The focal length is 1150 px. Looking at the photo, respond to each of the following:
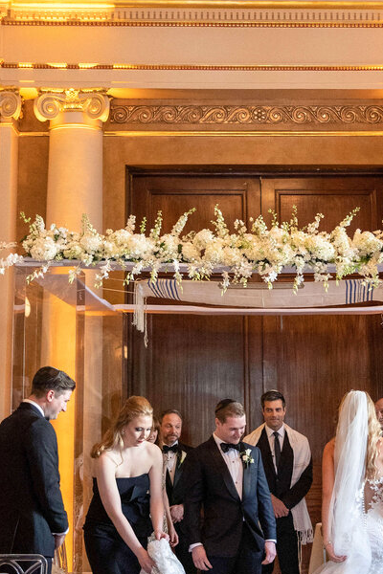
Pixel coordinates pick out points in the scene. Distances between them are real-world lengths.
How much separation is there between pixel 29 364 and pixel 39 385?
1507mm

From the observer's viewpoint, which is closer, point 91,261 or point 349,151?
point 91,261

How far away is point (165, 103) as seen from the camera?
10.8 m

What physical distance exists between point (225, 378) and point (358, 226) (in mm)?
1911

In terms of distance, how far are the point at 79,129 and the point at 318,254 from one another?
142 inches

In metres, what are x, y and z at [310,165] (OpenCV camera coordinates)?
(1.12, -1.15, 10.77)

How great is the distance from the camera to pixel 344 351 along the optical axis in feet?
34.9

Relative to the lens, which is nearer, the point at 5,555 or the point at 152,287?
the point at 5,555

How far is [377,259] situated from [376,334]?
318 centimetres

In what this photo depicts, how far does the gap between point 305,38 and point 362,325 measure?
2723 mm

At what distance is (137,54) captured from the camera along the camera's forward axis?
10545 millimetres

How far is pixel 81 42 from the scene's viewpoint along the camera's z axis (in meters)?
10.6

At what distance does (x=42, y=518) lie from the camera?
20.0 feet

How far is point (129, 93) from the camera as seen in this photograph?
10.7 metres

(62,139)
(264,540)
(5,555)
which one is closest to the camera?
(5,555)

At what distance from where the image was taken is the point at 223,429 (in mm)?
7275

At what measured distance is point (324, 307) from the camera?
8.06 metres

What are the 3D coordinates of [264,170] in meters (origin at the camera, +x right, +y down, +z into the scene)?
(0.70, -1.11, 10.88)

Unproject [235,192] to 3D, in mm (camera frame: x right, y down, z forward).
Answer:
(415, -899, 10932)

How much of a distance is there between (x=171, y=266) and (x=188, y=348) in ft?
10.2

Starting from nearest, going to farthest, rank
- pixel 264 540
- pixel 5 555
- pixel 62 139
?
pixel 5 555, pixel 264 540, pixel 62 139

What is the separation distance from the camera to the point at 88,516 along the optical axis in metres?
6.80
